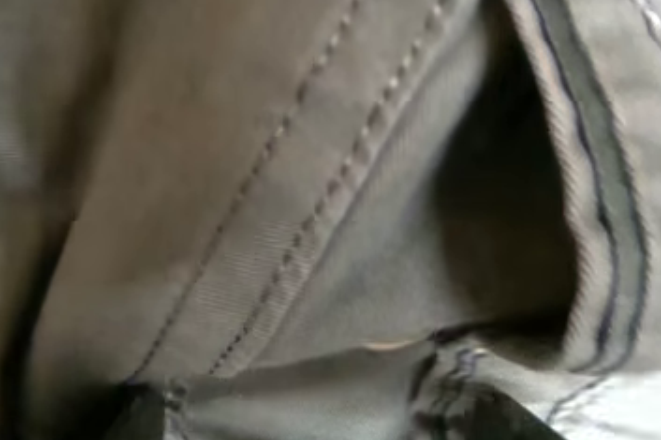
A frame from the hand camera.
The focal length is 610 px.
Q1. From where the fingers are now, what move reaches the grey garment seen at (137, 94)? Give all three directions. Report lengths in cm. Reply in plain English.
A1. To bring the fingertips to the grey garment seen at (137, 94), the gripper must move 2.4 cm left, 4.8 cm up and 1.3 cm forward.

